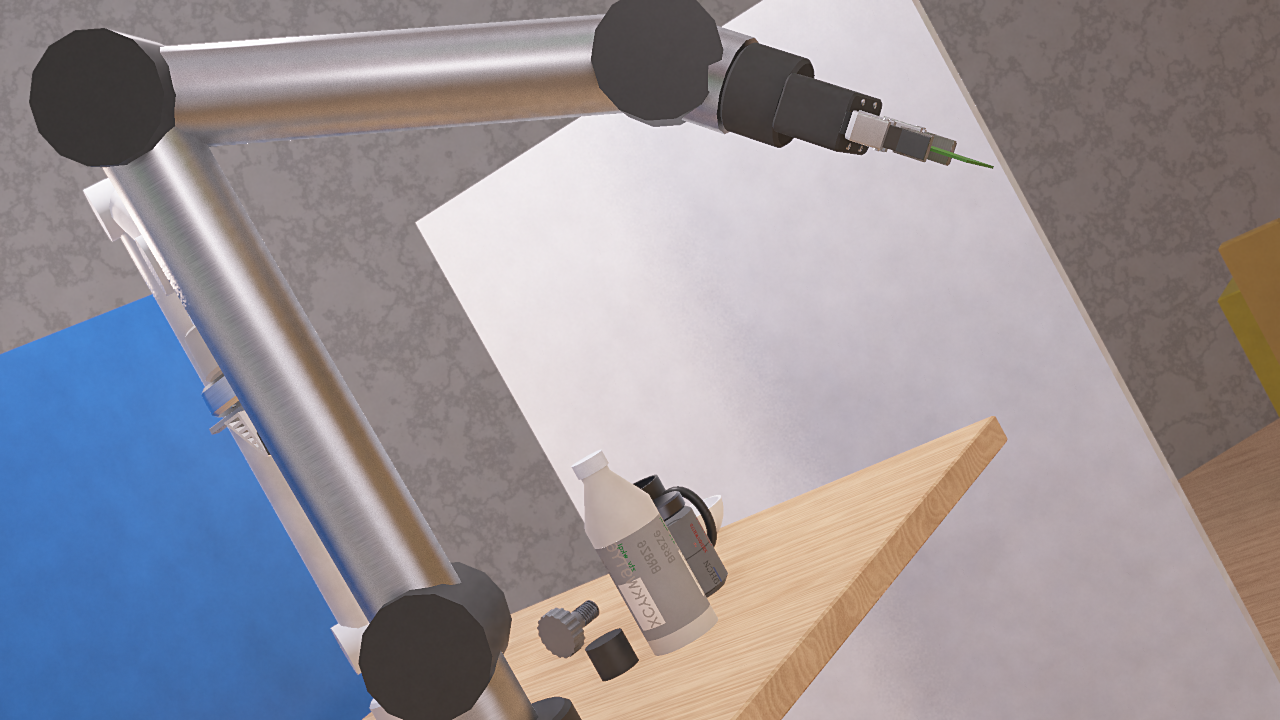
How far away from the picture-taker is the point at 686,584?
1.401m

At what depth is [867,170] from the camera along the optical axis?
1945 mm

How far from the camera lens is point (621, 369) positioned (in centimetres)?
220.6

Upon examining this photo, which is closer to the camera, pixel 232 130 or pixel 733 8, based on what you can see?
pixel 232 130

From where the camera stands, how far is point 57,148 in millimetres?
1192

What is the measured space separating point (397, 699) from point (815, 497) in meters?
0.617

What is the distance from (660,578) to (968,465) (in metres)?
0.338

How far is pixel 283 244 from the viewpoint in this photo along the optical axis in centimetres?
398.0

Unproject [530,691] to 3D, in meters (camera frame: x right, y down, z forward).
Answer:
(-0.103, 0.312, 1.545)

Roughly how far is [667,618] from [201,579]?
28.67 inches

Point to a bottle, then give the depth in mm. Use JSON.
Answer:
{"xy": [642, 558], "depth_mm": 1389}

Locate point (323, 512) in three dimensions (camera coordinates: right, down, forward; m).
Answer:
(-0.237, 0.114, 1.227)

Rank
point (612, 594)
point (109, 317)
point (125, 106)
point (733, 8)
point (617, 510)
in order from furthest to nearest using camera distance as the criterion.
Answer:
point (733, 8)
point (109, 317)
point (612, 594)
point (617, 510)
point (125, 106)

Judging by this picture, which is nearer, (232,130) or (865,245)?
(232,130)

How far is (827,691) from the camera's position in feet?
7.262

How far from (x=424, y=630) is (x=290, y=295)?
272 mm

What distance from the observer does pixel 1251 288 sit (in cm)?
295.7

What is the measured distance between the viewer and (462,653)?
3.973 feet
